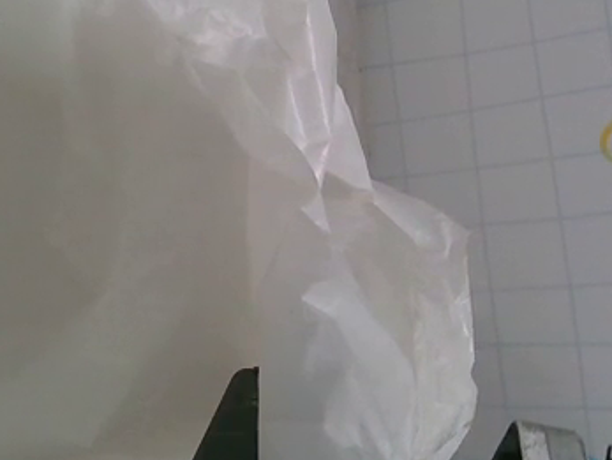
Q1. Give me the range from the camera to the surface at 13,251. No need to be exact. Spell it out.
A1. Twenty-eight centimetres

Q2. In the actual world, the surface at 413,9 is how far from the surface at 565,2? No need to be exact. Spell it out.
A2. Eighteen centimetres

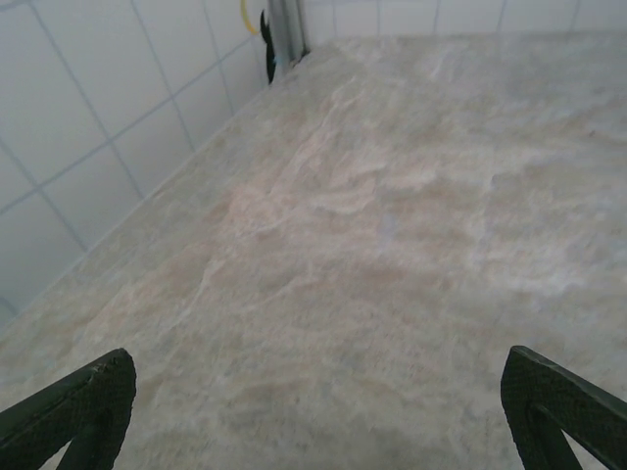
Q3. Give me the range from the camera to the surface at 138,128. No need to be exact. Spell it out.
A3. Thirty-four centimetres

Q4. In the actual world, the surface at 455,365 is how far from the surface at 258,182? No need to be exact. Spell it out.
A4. Eighteen centimetres

